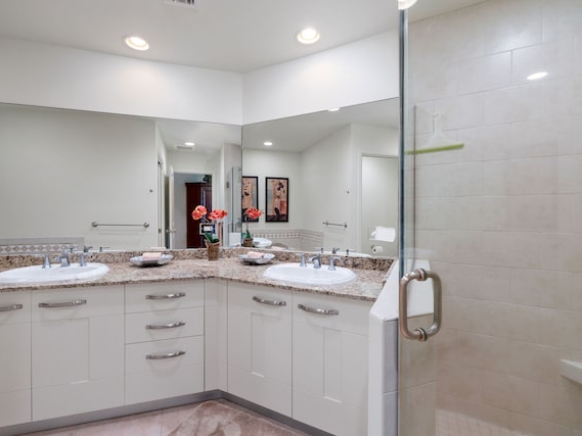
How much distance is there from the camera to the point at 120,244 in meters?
2.34

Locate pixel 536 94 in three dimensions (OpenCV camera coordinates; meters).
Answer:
(0.86, -0.43, 1.11)

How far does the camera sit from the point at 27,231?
2.11 m

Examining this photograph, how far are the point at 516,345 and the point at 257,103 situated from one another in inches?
89.3

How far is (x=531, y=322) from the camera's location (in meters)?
1.11

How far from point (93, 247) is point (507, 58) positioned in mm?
2661

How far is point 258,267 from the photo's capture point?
7.35 ft

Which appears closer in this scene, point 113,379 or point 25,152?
point 113,379

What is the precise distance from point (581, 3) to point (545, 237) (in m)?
0.81

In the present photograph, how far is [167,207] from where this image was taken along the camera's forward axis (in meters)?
2.48

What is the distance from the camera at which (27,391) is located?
1.62 m

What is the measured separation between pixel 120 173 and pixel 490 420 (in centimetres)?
259

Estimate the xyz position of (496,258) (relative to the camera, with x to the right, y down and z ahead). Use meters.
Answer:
(0.76, 0.15, 1.18)

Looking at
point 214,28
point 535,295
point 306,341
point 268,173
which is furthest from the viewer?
point 268,173

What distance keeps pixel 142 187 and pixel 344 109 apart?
1639 millimetres

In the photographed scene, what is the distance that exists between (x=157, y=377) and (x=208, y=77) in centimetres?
224

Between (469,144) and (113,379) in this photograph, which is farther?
(113,379)

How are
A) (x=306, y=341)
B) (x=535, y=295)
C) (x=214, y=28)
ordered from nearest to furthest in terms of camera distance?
1. (x=535, y=295)
2. (x=306, y=341)
3. (x=214, y=28)

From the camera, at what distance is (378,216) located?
82.7 inches

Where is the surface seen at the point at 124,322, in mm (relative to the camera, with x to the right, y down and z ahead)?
(-980, 613, 1778)

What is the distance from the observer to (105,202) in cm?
230

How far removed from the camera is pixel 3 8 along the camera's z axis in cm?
175
